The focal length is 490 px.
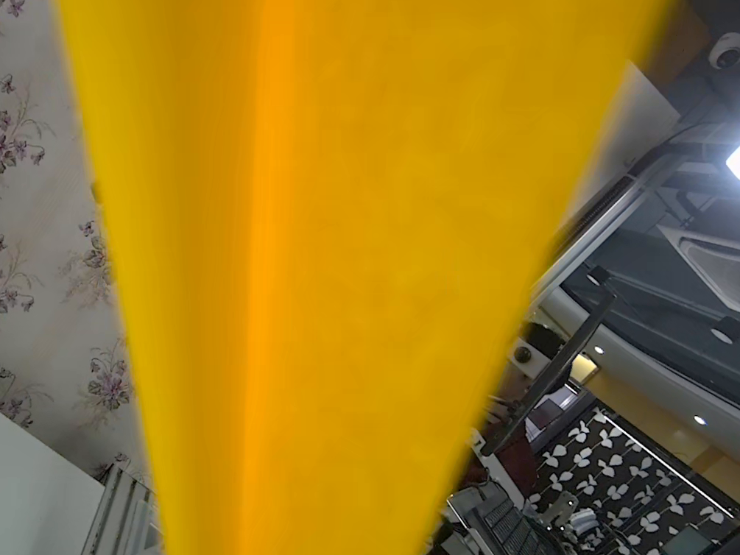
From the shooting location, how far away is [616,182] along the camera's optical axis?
2.699 feet

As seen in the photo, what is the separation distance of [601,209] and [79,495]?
0.851m

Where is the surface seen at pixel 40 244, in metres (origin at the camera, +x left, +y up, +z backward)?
(0.489, 0.048, -0.645)

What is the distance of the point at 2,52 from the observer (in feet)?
1.877

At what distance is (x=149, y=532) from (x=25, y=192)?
0.525 metres

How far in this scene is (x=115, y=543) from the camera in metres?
0.639

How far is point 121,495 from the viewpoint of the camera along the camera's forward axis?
2.333 ft

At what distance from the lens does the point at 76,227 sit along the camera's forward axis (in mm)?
654

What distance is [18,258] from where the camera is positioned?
640 millimetres

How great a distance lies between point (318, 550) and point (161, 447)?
0.069 feet

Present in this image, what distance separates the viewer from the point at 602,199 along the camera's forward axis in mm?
819

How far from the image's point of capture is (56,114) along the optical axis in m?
0.610

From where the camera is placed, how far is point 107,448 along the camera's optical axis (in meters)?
0.749

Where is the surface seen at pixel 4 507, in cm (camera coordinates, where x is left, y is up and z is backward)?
(45.9, -27.7, -53.2)

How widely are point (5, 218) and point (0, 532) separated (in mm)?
403

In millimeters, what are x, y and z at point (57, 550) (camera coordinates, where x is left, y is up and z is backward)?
(399, -333, -556)
